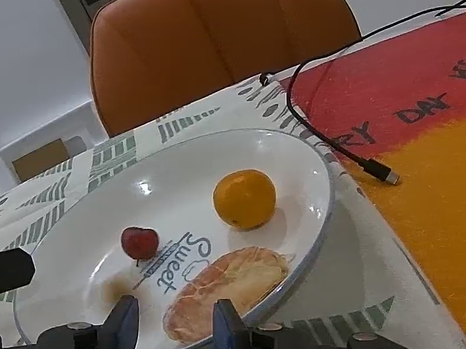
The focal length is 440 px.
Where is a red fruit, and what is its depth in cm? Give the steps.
Pixel: (139, 241)
Edge pixels: (120, 243), (158, 243)
Size in the image = 158 - 120 = 38 px
Physical size ≈ 2.4 cm
Depth = focal length · physical size / size in the image = 440 · 2.4 / 38 = 27.8 cm
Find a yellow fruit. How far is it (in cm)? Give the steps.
Pixel: (244, 196)
Edge pixels: (213, 199), (275, 199)
Size in the image = 275 - 213 = 62 px
Physical size ≈ 3.7 cm
Depth = focal length · physical size / size in the image = 440 · 3.7 / 62 = 26.3 cm
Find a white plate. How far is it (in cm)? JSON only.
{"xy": [165, 193], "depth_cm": 32.5}
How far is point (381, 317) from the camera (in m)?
0.173
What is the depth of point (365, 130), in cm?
31.9
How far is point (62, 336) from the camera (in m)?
0.089
